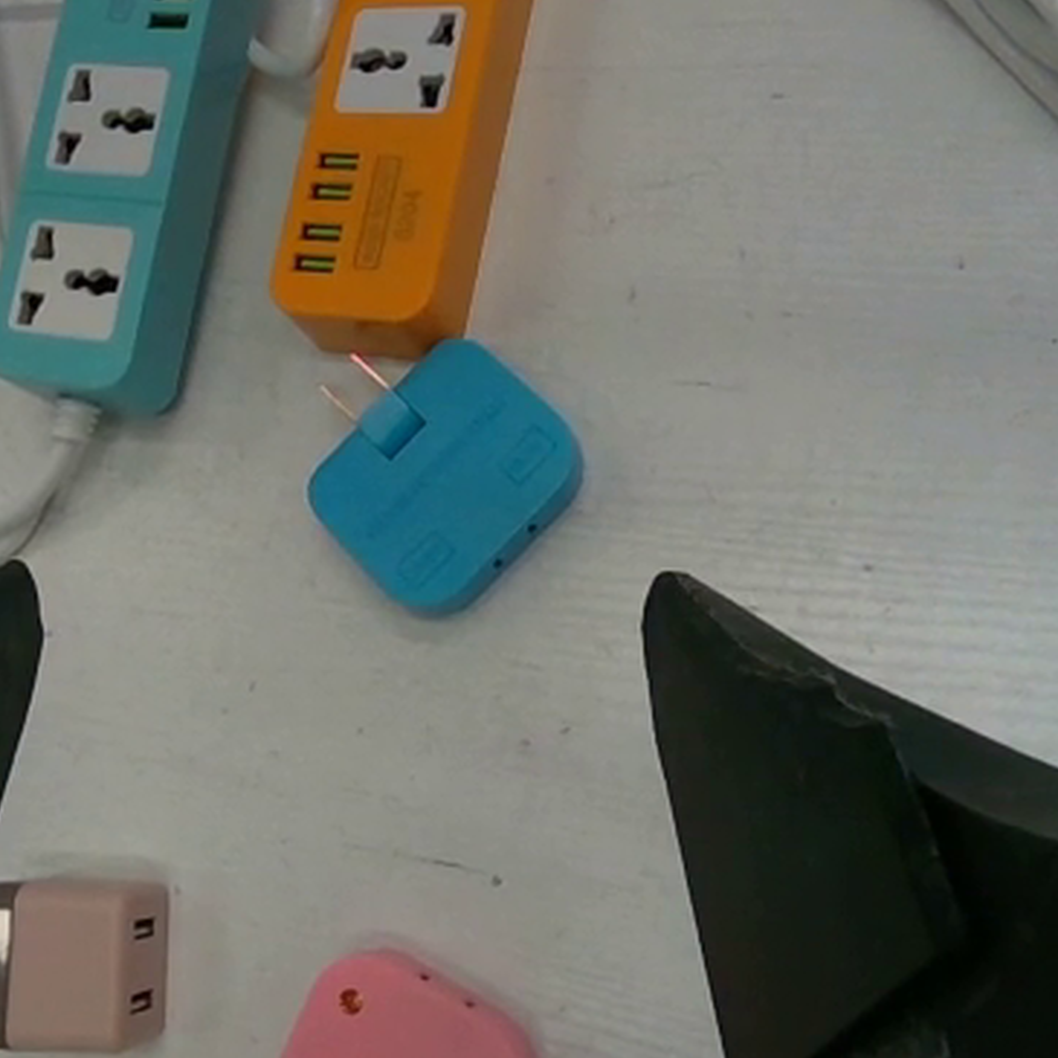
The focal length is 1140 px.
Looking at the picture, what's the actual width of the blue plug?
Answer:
The span of the blue plug from edge to edge is 6.4 centimetres.
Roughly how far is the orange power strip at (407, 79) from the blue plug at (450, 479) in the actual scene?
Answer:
The real-world distance between the orange power strip at (407, 79) and the blue plug is approximately 11.4 centimetres.
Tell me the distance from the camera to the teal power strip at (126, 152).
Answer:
From the viewpoint of this photo, the teal power strip at (126, 152) is 32.6 centimetres away.
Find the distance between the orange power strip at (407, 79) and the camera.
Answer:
From the viewpoint of this photo, the orange power strip at (407, 79) is 31.8 centimetres away.
